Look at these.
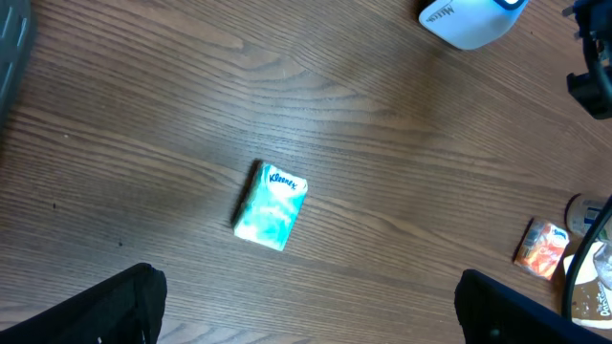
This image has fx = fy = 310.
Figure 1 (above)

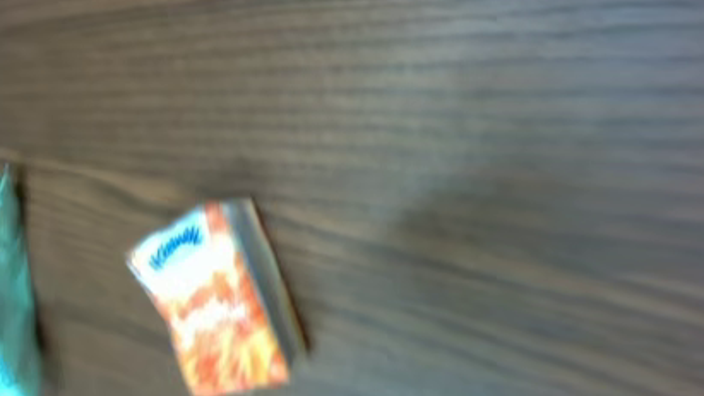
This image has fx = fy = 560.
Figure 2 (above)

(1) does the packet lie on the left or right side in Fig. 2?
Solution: Left.
